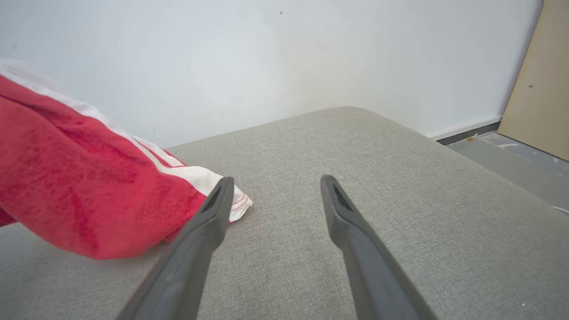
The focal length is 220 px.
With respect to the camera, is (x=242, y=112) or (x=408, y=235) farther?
(x=242, y=112)

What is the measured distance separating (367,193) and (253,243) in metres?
0.14

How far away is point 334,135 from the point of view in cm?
36.6

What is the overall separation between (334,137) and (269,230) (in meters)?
0.21

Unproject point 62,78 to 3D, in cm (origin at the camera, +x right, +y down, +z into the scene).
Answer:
(-49.6, -22.0, 46.0)

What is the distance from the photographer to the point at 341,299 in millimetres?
162

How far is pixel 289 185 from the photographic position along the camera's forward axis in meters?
0.27

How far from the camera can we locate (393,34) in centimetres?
60.1

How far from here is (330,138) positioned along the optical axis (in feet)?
1.18

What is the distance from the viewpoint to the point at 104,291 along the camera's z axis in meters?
0.19

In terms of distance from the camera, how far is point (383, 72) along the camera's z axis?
648 mm

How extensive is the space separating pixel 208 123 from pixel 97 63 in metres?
0.27

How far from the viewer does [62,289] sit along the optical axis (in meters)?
0.19

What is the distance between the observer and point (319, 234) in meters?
0.21

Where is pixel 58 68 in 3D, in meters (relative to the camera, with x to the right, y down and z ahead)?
(-0.498, -0.239, 0.449)

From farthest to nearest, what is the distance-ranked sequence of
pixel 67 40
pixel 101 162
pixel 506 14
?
1. pixel 506 14
2. pixel 67 40
3. pixel 101 162

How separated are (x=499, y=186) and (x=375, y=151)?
0.14 metres

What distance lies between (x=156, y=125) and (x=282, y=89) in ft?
1.14

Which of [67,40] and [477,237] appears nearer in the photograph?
[477,237]

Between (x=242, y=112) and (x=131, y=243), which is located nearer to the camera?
(x=131, y=243)

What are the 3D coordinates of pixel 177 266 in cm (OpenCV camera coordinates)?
(-3.3, 2.7, 6.6)

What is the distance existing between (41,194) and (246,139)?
28.1cm

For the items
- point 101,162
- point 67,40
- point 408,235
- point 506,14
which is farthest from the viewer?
point 506,14
